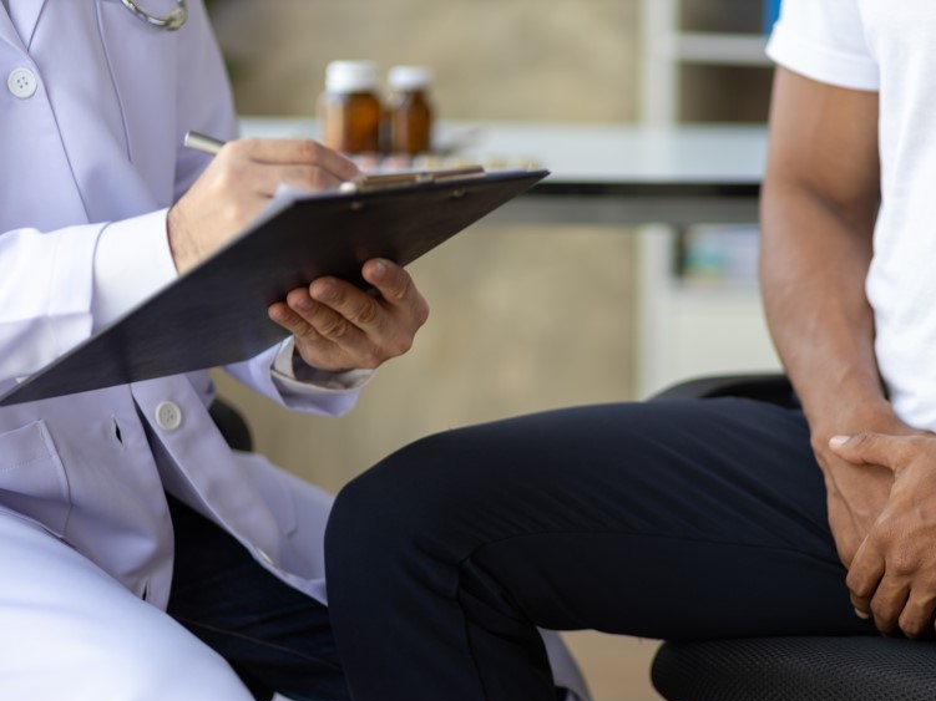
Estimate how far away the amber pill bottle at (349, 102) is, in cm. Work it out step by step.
Endpoints: (349, 60), (349, 156)
True size: about 9.3 cm
Size in pixels = 156 - 60 = 96 px
Focal length: about 2940 px
Distance = focal length * true size / size in pixels = 2940 * 9.3 / 96 = 284.8 cm
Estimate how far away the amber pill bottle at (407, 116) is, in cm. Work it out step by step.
Endpoints: (407, 65), (411, 156)
True size: about 9.2 cm
Size in pixels = sqrt((411 - 407)^2 + (156 - 65)^2) = 91 px
Distance = focal length * true size / size in pixels = 2940 * 9.2 / 91 = 297.2 cm
